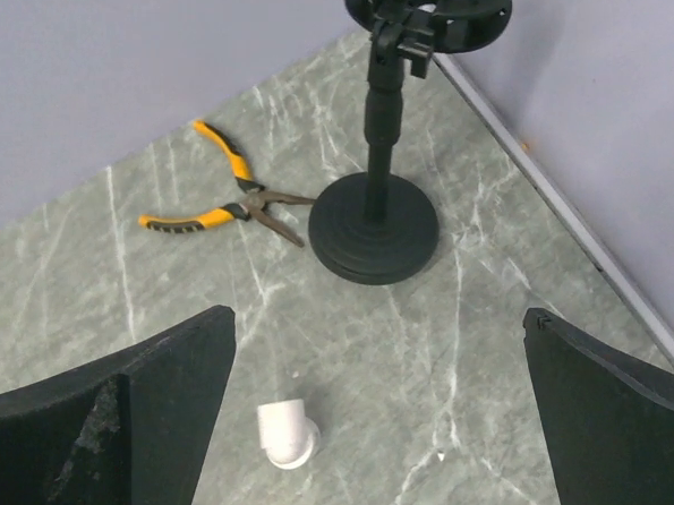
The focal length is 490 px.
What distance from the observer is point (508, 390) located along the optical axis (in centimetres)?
38.5

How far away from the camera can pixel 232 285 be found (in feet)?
1.472

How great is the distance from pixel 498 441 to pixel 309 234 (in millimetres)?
232

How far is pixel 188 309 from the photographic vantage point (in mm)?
449

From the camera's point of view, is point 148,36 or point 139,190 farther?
point 139,190

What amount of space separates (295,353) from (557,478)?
323mm

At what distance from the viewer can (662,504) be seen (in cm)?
6.6

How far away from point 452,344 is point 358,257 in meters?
0.108

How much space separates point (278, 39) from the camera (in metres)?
0.473

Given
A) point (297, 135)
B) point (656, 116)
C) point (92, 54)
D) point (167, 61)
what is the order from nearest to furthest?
1. point (656, 116)
2. point (92, 54)
3. point (167, 61)
4. point (297, 135)

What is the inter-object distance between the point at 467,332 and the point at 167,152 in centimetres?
33.2

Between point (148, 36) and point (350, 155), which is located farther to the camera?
point (350, 155)

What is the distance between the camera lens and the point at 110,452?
0.299 ft

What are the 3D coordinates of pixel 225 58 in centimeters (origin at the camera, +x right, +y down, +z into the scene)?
(-10.0, -17.7, 46.2)

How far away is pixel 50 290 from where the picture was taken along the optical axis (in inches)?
18.72

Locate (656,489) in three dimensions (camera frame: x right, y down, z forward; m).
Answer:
(0.048, 0.036, 0.068)

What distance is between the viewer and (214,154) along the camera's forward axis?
0.490 meters
